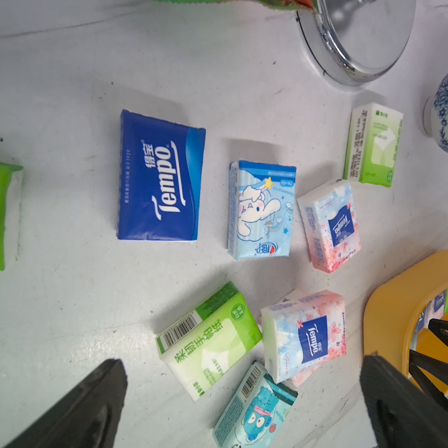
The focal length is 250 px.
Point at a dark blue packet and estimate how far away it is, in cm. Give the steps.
Location: (162, 146)
Edges: (121, 174), (200, 177)
Size in the image = √((200 - 121)² + (177 - 174)²) = 79 px
Actual size ≈ 5.0 cm
Distance from the camera = focal length · actual size / size in the image = 250 · 5.0 / 79 = 15.8 cm
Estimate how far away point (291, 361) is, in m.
0.20
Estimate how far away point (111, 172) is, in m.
0.17
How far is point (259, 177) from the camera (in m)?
0.20
